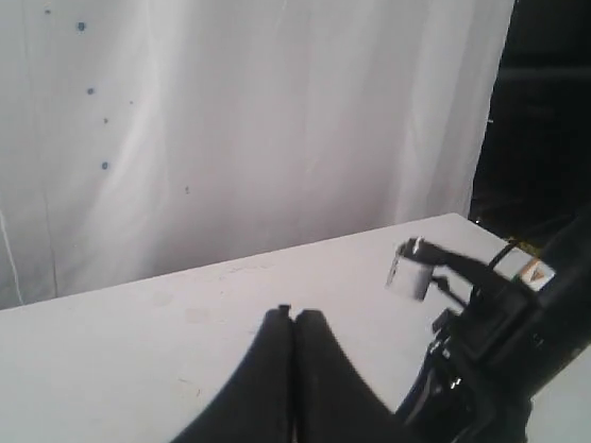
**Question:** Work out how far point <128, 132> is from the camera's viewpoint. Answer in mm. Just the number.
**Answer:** 744

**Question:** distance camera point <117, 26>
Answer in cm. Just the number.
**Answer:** 68.1

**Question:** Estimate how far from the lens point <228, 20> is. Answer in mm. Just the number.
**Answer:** 736

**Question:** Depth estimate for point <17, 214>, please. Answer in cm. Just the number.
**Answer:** 72.5

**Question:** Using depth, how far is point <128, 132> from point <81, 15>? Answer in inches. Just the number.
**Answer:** 6.4

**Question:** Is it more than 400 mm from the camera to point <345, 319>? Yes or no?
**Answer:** Yes.

